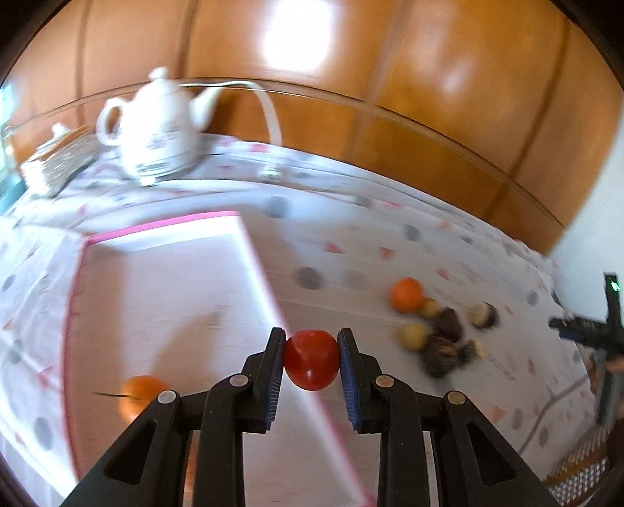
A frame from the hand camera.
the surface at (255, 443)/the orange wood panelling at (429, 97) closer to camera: The surface at (255, 443)
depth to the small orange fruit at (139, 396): 11 cm
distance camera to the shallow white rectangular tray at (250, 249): 22 cm
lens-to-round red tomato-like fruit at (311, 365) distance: 10 cm
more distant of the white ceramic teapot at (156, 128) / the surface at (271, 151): The surface at (271, 151)
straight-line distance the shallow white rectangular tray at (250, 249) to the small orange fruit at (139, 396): 16 cm
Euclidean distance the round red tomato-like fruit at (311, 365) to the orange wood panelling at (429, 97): 48 cm
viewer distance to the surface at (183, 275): 21 cm
